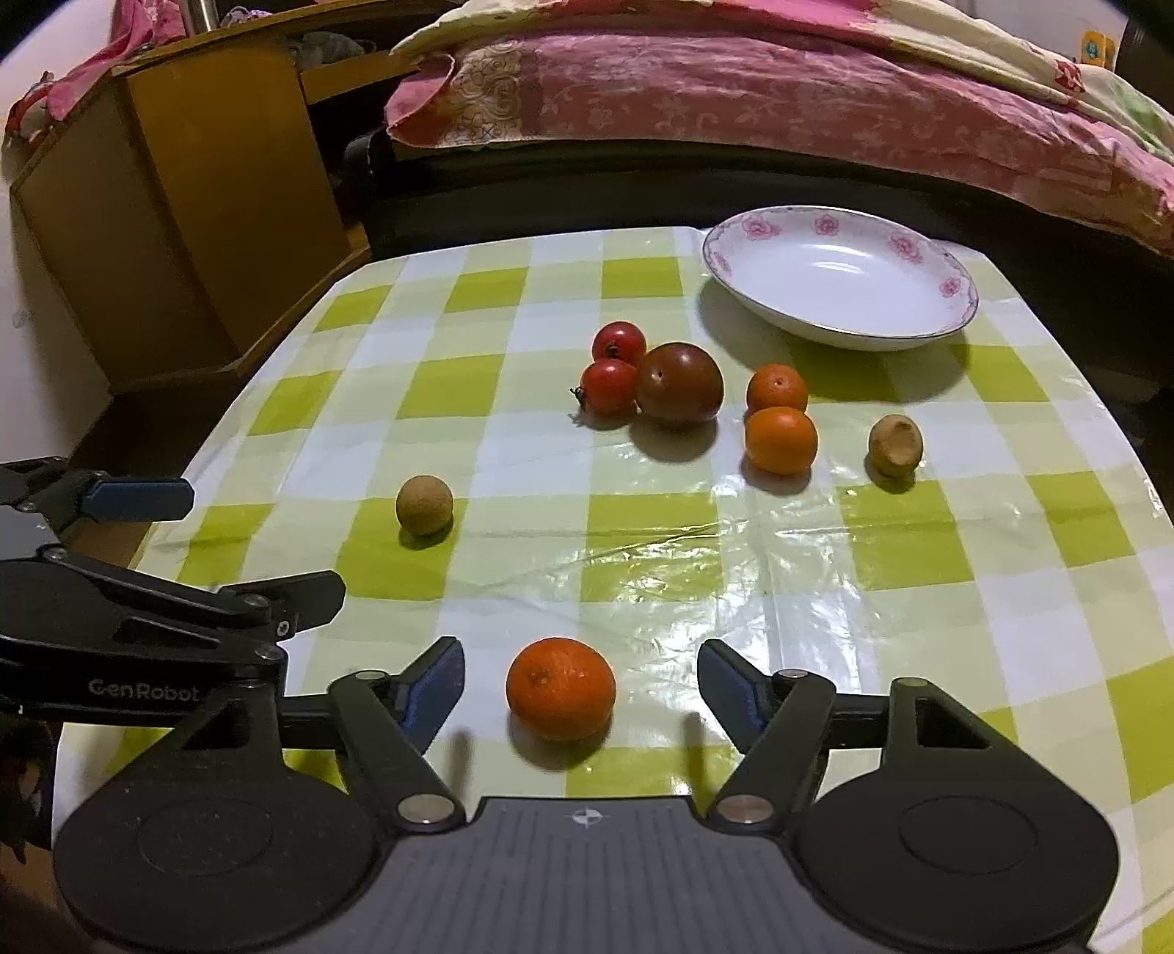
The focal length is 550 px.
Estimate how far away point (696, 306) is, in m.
0.335
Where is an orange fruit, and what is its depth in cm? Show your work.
Location: (560, 687)
Opposite edges: (505, 689), (615, 689)
Size in the image = 615 − 505 = 110 px
Physical size ≈ 3.5 cm
Distance from the camera = focal length × physical size ÷ size in the image = 550 × 3.5 ÷ 110 = 17.5 cm
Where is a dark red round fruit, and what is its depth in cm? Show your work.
Location: (679, 385)
Opposite edges: (637, 384), (723, 384)
Size in the image = 723 − 637 = 86 px
Physical size ≈ 4.0 cm
Distance from the camera = focal length × physical size ÷ size in the image = 550 × 4.0 ÷ 86 = 25.6 cm
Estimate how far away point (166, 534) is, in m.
0.259
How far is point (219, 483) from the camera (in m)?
0.279
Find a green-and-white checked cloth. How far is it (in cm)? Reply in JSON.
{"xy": [1017, 581], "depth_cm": 18.4}
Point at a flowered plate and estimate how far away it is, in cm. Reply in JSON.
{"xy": [833, 276], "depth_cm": 33.2}
